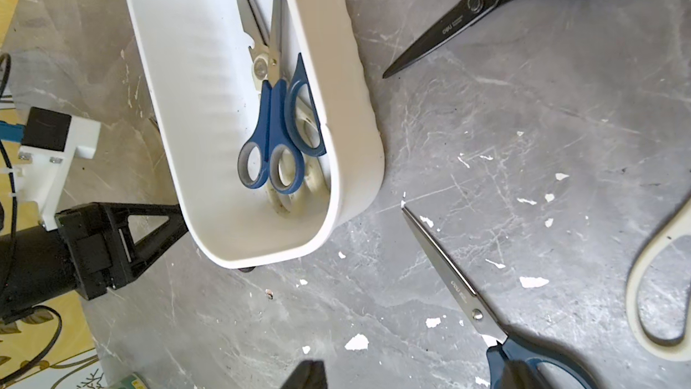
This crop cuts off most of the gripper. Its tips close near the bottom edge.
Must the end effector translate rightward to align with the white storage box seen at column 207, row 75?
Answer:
no
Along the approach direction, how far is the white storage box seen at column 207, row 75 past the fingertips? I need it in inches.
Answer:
9.8 inches
